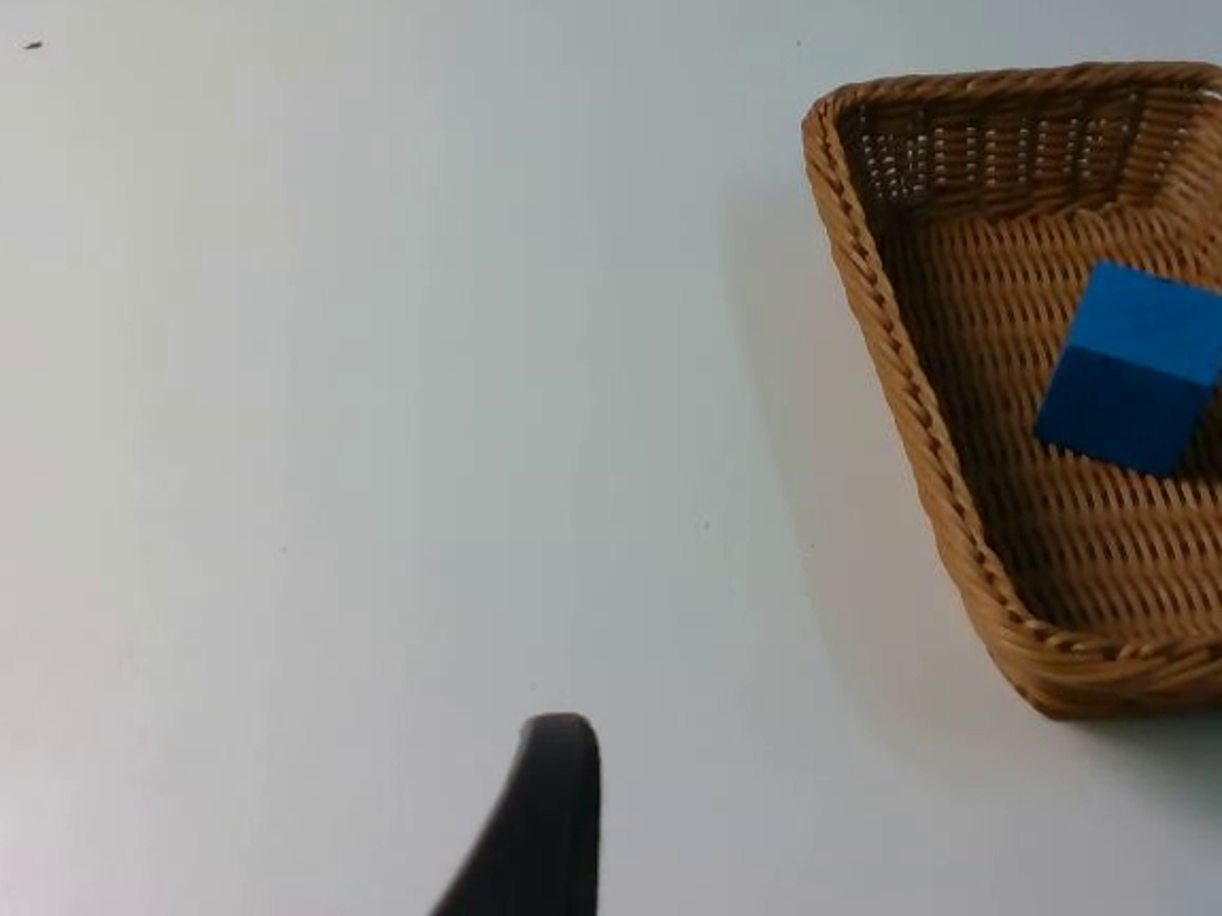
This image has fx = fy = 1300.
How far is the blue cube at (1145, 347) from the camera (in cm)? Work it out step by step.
Physical size: about 7.1 cm
Opposite edges: (1104, 460), (1170, 280)
Size in pixels = sqrt((1170 - 1104)^2 + (460 - 280)^2) = 192 px
Depth = focal length * physical size / size in pixels = 1300 * 7.1 / 192 = 48.1 cm
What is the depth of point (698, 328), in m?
0.577
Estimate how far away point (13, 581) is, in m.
0.502
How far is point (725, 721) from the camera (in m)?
0.449
